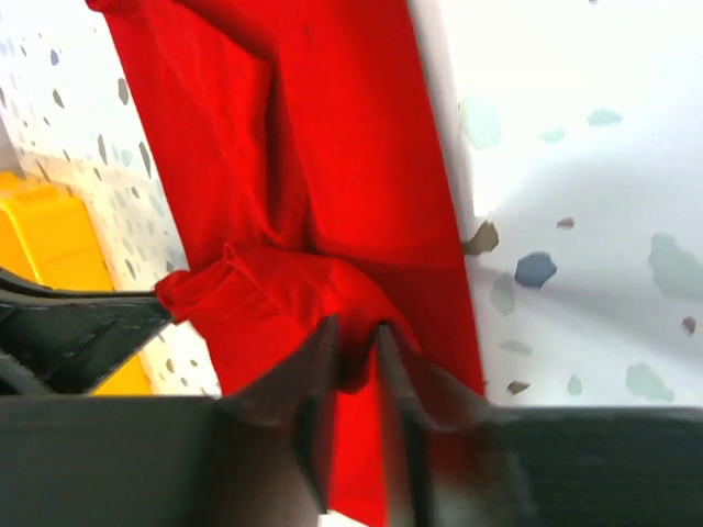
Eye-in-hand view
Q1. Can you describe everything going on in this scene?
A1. A piece of bright red fabric lies on a white speckled surface, with part of it bunched up near the dark, blurry gripper fingers at the bottom. Another dark gripper-like tool reaches in from the left and touches a fold of the cloth. A yellow plastic-looking object sits at the left edge.

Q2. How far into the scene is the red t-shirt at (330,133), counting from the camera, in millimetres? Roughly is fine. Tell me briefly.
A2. Somewhere near 159 millimetres.

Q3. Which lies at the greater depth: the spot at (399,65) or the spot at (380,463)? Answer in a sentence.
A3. The spot at (380,463) lies farther out.

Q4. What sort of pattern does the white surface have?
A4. Terrazzo-like flecks in grey, green and brown

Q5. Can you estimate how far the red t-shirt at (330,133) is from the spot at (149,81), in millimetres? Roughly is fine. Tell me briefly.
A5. Straight line: 154 millimetres.

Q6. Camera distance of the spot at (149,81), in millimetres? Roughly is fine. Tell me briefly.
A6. Looks like 248 millimetres.

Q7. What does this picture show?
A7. It shows dark grippers at a folded piece of red cloth on a white speckled surface, with something yellow off to the left.

